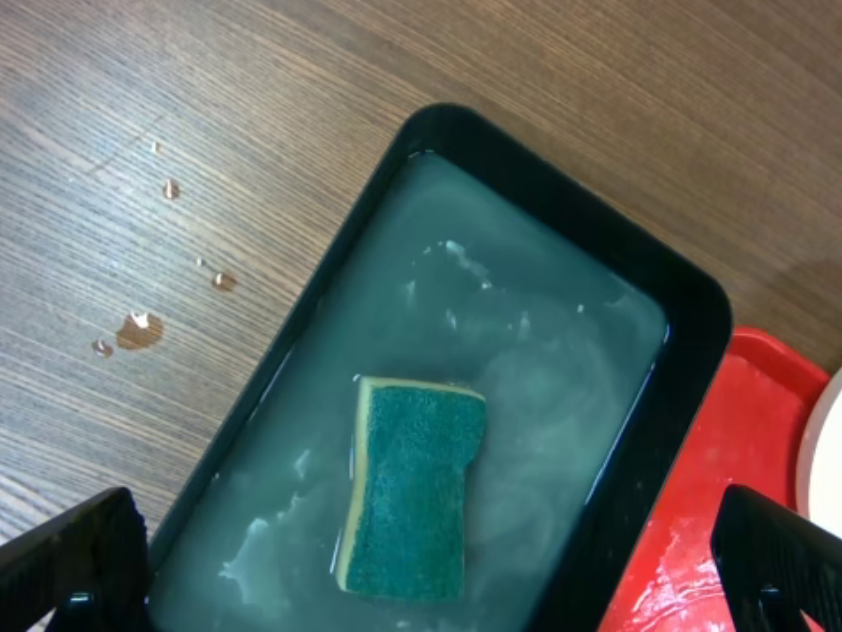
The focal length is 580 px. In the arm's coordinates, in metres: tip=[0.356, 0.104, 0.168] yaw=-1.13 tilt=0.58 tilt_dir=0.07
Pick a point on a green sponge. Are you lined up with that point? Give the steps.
Green sponge: at (419, 422)
Spot straight below the gripper: (340, 416)
Offset right in the picture ≈ 0.032 m
Offset up in the picture ≈ -0.001 m
Picture right, in the arm's axes = (cos(yaw), sin(yaw)) = (cos(-1.13), sin(-1.13)) = (0.427, -0.904)
Picture up, in the arm's axes = (-sin(yaw), cos(yaw)) = (0.904, 0.427)
Move = offset right · picture right + offset up · picture up = 0.032 · (0.427, -0.904) + (-0.001) · (0.904, 0.427) = (0.013, -0.029) m
New position = tip + move = (0.356, 0.104) + (0.013, -0.029) = (0.369, 0.075) m
Length of the move = √(0.013² + (-0.029)²) = 0.032 m
Lined up (within 0.02 m)? 0.032 ≥ 0.02, so no
